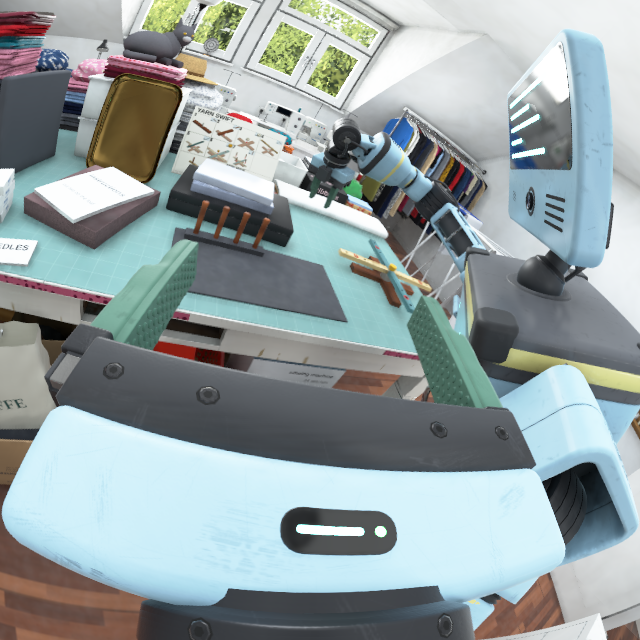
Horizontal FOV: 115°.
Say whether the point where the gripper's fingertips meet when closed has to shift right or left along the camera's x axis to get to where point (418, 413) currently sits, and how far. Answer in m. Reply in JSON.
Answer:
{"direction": "right", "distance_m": 0.028}

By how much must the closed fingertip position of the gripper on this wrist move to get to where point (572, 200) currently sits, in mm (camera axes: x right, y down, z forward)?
(222, -86, 47)

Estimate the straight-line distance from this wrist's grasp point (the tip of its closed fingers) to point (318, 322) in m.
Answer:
0.684

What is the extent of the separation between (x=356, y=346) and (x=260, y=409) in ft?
2.664

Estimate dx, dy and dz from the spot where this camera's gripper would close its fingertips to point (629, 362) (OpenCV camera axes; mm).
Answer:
(309, 58, 53)

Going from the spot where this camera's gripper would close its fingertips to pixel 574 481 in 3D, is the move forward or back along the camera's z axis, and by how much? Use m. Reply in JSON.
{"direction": "forward", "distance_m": 0.032}

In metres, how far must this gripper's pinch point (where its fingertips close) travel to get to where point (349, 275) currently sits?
0.992

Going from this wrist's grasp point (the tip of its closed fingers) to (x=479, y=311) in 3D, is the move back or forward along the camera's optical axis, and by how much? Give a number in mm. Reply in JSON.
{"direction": "forward", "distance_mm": 129}

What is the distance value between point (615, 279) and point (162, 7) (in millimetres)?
10997

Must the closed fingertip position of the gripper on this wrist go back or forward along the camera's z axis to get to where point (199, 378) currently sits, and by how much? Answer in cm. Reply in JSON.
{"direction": "back", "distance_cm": 9.1}

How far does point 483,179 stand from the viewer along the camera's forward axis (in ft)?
10.906

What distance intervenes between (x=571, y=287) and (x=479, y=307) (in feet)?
0.776

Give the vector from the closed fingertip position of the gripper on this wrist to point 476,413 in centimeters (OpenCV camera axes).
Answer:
(4.6, 4.1, -7.8)

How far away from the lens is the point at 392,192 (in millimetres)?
3179

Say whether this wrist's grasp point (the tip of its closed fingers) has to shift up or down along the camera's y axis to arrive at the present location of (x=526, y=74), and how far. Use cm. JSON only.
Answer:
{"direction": "up", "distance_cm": 29.0}

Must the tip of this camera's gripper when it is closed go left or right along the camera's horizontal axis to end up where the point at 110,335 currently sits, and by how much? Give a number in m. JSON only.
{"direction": "left", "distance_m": 0.052}

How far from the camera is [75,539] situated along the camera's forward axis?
2.7 centimetres

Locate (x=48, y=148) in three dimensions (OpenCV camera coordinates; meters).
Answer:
(-0.956, -0.604, 0.711)

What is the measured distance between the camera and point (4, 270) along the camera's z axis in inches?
16.78

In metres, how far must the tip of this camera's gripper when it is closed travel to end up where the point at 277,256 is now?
0.844
